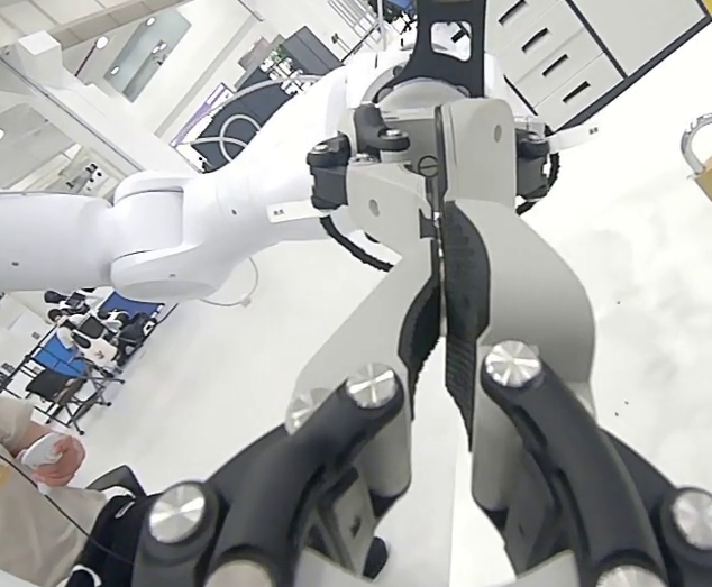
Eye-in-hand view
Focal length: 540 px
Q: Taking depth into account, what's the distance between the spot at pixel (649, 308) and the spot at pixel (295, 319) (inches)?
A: 128.1 inches
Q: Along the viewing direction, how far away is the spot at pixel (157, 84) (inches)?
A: 239.7 inches
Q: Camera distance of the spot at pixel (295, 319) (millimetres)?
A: 3548 millimetres
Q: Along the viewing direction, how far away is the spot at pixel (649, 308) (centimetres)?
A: 34.6 centimetres
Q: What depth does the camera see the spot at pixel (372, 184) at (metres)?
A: 0.204 metres
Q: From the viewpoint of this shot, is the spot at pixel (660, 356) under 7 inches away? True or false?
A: false
